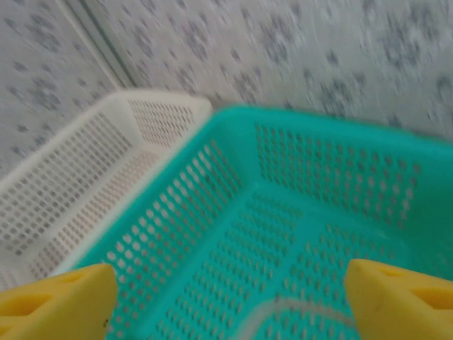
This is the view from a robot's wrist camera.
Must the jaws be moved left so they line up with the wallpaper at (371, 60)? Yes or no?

no

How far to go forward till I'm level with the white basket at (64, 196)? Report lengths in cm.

Approx. 32.1 centimeters.

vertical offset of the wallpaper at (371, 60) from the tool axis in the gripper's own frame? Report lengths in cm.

It's 5.7 centimeters up.

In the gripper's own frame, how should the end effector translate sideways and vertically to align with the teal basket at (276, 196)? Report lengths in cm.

It's 6.1 centimeters right and 10.5 centimeters down.

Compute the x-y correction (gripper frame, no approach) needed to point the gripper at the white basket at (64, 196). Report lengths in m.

Move 0.268 meters left and 0.159 meters down.

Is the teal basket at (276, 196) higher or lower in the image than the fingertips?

In the image, the teal basket at (276, 196) appears higher than the fingertips.

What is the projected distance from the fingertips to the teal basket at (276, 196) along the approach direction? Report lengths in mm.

Roughly 228 millimeters ahead of the tips.

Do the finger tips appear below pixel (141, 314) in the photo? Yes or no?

No.

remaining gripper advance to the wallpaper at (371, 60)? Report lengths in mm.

186 millimeters.

